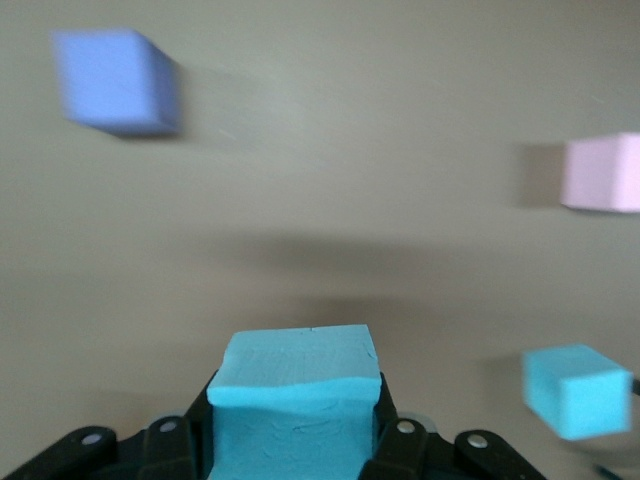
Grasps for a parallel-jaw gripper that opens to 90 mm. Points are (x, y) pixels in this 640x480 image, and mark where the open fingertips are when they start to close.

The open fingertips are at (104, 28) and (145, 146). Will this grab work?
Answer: Yes

